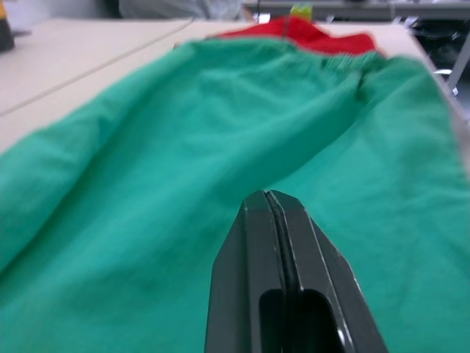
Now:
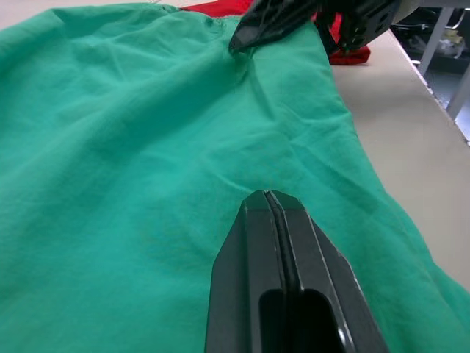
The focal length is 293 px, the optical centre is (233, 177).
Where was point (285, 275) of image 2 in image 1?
on the gripper
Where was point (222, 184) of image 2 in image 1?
hidden
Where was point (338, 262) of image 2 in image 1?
on the gripper
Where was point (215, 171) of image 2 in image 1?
hidden
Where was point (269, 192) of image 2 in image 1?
on the gripper
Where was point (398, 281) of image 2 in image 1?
out of view
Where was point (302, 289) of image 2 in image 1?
on the gripper
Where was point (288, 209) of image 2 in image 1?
on the gripper
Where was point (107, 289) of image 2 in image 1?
out of view
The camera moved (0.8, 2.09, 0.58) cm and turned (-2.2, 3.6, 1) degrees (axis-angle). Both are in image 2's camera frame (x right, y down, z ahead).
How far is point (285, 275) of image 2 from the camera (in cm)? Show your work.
In image 1: it moves with the camera, so can't triangulate
Depth by eye ≈ 6.0 cm
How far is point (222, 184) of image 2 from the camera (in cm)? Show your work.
In image 1: hidden, so can't triangulate
Depth by eye ≈ 11.1 cm
